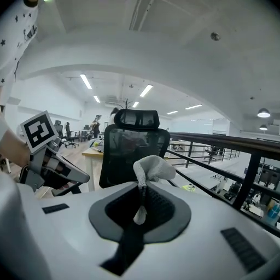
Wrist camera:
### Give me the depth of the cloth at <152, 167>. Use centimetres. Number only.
12.2

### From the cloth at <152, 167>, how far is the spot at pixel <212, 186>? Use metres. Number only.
4.270

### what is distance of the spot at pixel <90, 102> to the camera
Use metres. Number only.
5.014

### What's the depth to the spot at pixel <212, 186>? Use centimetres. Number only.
245.9

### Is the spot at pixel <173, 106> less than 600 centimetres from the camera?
yes

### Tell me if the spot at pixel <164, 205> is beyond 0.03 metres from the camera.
yes

